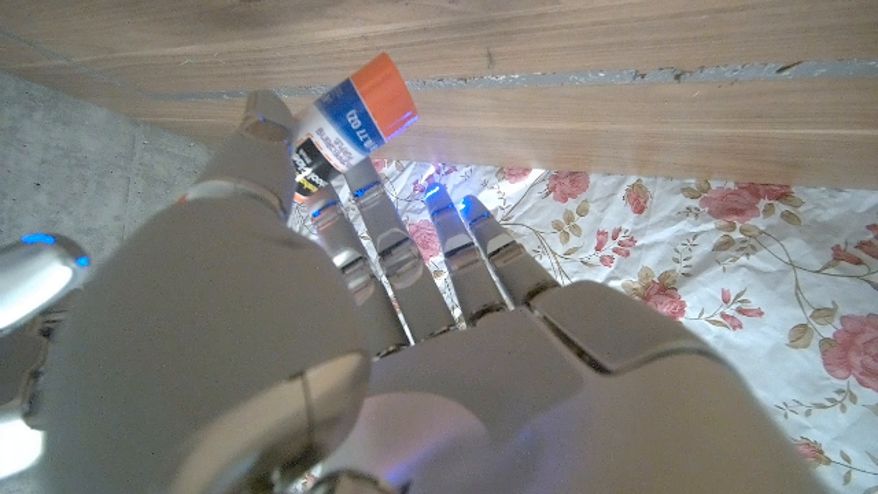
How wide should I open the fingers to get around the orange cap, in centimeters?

1.6cm

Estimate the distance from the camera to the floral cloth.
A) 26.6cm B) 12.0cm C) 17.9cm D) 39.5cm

D

